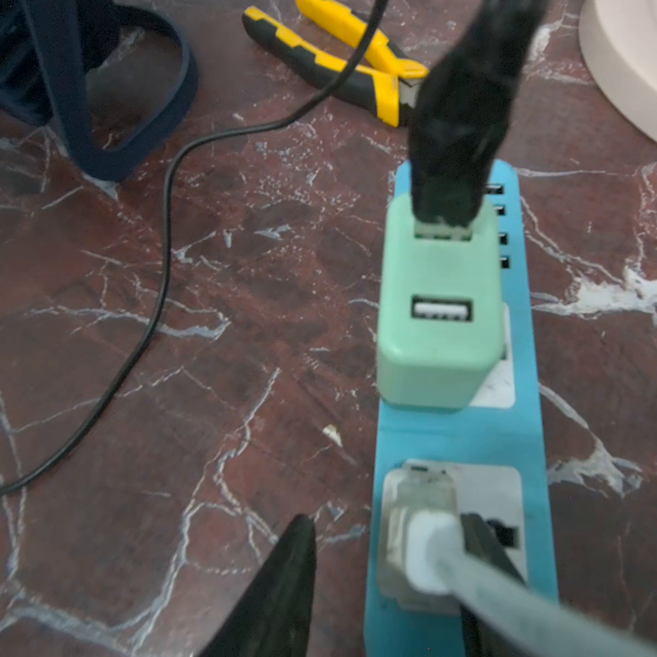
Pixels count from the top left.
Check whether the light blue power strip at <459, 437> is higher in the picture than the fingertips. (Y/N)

Y

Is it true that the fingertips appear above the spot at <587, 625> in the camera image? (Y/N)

Y

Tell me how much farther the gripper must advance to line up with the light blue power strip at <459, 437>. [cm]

2.0

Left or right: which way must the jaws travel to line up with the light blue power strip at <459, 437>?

right

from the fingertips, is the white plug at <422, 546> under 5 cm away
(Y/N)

Y

